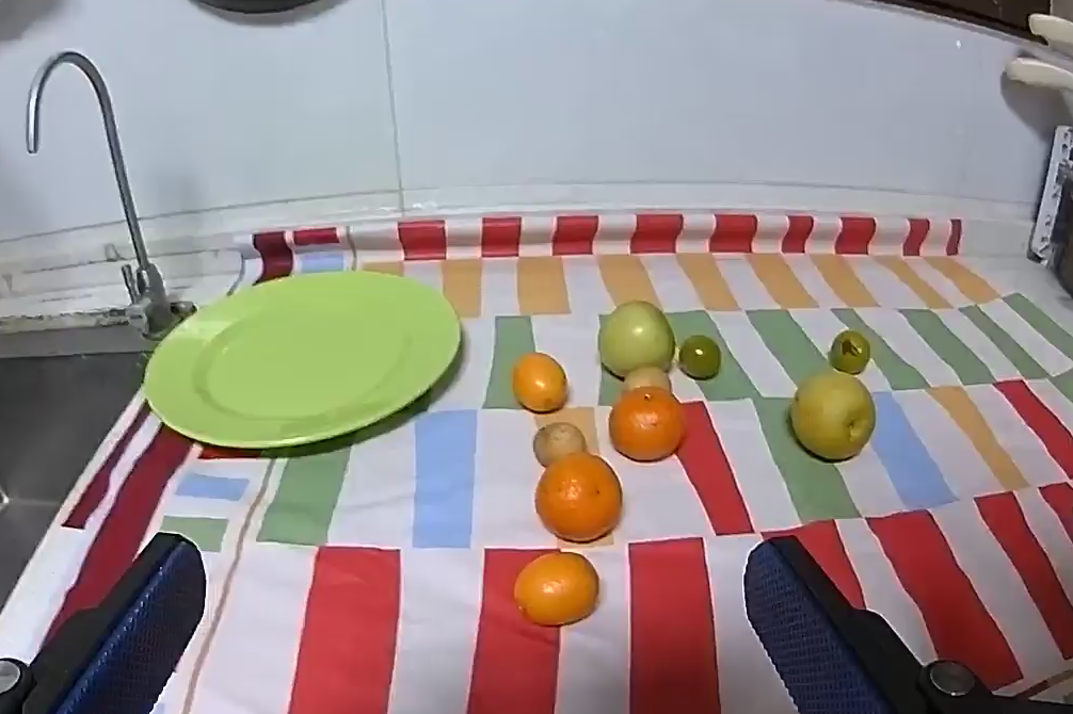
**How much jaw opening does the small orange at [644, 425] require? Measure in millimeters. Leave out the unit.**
40

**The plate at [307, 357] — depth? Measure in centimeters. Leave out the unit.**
45

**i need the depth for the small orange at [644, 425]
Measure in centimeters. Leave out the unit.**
34

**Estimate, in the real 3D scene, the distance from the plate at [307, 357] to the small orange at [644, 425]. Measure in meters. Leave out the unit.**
0.24

